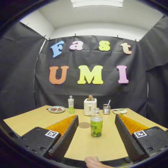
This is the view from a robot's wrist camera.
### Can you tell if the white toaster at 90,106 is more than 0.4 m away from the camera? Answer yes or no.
yes

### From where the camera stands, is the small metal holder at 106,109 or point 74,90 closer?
The small metal holder at 106,109, I think.

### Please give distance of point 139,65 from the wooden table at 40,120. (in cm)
About 143.1 cm apart.

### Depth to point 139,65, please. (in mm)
The depth is 875 mm.

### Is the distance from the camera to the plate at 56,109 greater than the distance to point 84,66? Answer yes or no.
no

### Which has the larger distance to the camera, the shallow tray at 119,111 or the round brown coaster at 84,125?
Probably the shallow tray.

